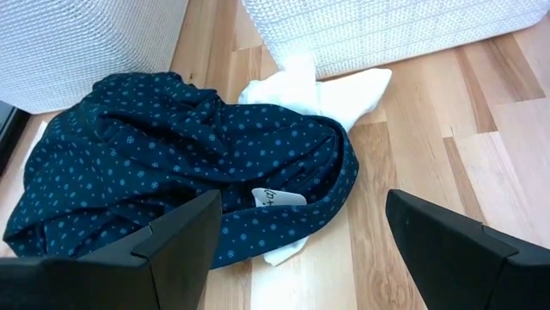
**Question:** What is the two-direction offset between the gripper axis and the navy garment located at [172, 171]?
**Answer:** 3.5 in left; 1.0 in down

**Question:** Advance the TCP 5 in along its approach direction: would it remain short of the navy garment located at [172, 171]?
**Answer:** No

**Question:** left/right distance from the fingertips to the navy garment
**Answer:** 3.5 in left

